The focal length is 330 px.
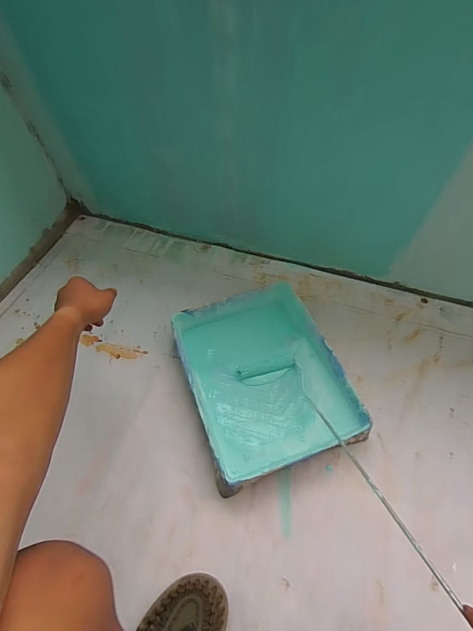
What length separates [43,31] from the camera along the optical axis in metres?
0.560

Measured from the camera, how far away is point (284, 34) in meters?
0.484

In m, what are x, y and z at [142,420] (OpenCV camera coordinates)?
(-0.180, 0.201, 0.623)

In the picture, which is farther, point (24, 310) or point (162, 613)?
point (24, 310)

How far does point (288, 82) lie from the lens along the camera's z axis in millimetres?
533

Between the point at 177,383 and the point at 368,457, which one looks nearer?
the point at 368,457

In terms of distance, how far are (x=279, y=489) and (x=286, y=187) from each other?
575 mm

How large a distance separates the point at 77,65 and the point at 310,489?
0.867 metres

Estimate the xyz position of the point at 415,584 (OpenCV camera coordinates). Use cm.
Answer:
(26.1, 39.3, 48.7)

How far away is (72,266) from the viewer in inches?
32.42

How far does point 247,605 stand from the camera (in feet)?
1.548

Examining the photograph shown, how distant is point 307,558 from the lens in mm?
506

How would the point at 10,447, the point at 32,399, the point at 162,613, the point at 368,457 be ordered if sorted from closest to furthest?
the point at 10,447 → the point at 32,399 → the point at 162,613 → the point at 368,457

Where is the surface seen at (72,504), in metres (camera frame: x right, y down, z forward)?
(-0.267, 0.307, 0.528)

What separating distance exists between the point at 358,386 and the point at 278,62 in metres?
0.588

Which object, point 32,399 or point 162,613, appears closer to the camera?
point 32,399

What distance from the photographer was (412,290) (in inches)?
30.98

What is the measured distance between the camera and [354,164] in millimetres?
588

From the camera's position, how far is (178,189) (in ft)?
2.525

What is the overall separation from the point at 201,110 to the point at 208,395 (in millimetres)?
535

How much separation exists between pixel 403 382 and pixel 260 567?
16.55 inches

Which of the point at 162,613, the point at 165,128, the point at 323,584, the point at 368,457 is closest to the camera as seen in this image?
the point at 162,613

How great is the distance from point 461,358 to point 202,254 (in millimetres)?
632
